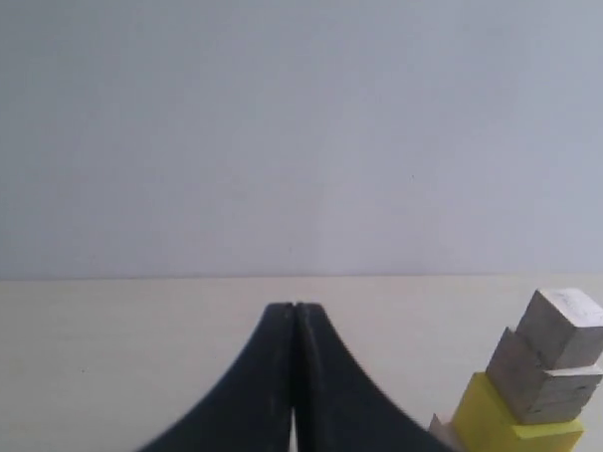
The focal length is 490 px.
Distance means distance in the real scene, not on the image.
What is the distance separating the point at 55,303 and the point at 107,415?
0.578ft

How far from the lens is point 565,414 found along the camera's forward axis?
1.213ft

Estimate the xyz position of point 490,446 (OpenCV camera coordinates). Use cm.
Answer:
(14.2, 16.6, 38.2)

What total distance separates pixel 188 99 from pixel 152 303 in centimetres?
25.2

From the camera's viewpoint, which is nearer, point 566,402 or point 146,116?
point 566,402

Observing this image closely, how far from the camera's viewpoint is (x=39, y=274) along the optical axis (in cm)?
60.1

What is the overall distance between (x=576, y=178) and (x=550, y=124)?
0.115 metres

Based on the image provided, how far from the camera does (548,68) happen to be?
616 millimetres

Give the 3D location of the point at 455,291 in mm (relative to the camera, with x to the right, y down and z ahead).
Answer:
(231, 98, 749)

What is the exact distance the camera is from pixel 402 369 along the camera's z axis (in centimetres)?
58.9

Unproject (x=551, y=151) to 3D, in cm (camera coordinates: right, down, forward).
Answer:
(34.8, -10.4, 69.1)

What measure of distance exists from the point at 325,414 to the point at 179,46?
1.606ft

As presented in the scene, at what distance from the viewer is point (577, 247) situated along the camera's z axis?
812 mm

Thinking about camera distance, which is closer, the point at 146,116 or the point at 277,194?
the point at 146,116

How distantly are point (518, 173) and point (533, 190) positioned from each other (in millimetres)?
45

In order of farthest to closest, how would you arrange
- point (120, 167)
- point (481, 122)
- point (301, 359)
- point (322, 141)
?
point (481, 122) → point (322, 141) → point (120, 167) → point (301, 359)

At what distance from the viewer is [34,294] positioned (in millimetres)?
582

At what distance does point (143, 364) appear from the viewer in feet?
1.717

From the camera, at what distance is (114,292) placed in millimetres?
610

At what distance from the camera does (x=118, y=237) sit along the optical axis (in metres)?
0.600

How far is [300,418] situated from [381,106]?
1.737 ft

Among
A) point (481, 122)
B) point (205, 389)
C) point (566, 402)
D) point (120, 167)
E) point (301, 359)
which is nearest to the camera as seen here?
point (301, 359)

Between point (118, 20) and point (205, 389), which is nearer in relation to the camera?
point (118, 20)
